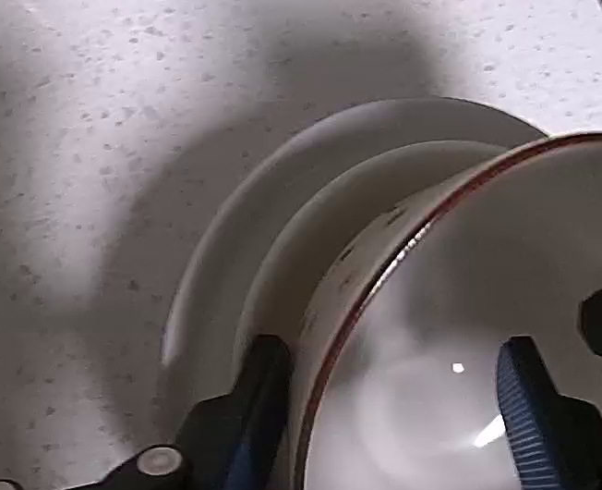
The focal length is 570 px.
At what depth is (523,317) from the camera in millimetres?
151

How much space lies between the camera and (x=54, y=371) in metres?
0.149

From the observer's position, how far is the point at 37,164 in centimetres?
15.6

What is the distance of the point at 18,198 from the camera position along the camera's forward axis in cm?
15.3

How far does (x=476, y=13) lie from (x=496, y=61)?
0.023 m

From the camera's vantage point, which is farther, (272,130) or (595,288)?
(272,130)

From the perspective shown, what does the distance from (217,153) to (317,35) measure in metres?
0.058

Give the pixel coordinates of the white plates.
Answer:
(263, 208)

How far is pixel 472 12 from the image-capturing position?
0.220 metres

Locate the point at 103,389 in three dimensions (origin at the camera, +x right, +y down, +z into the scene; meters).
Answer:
(-0.057, 0.041, 0.153)

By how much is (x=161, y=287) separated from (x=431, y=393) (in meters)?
0.084

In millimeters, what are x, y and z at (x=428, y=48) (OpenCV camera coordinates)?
(48, -76, 209)

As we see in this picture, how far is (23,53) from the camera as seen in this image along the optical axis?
15.9 cm

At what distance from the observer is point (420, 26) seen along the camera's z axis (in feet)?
0.686

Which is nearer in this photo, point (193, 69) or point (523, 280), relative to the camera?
point (523, 280)

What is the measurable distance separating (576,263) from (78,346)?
13.9cm

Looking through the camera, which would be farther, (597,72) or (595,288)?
(597,72)

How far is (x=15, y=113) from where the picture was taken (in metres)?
0.156

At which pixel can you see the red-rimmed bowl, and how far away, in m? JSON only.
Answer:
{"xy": [439, 448], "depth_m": 0.155}
